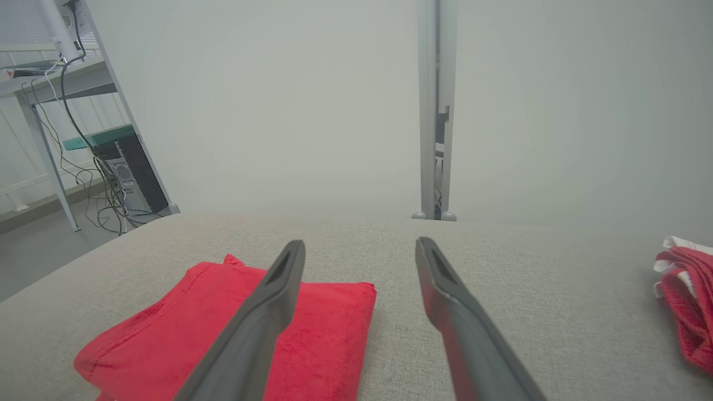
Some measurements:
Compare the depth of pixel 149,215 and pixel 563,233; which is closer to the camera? Pixel 563,233.
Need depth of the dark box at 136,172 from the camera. 1.388 m.
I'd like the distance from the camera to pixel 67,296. 0.367 m.
